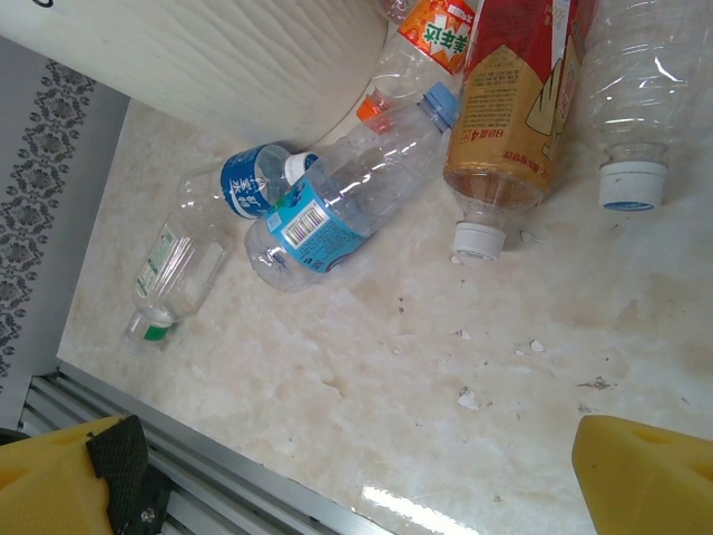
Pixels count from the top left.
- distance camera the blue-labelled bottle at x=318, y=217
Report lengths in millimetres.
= 318
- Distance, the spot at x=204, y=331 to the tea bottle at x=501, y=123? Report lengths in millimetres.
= 359
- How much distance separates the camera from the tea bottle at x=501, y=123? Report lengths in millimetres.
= 251
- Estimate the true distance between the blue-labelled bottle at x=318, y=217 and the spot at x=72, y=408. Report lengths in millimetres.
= 513
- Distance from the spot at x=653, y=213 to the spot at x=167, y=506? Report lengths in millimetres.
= 494
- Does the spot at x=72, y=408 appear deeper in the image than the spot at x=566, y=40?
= Yep.
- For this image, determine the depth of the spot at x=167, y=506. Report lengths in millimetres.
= 442
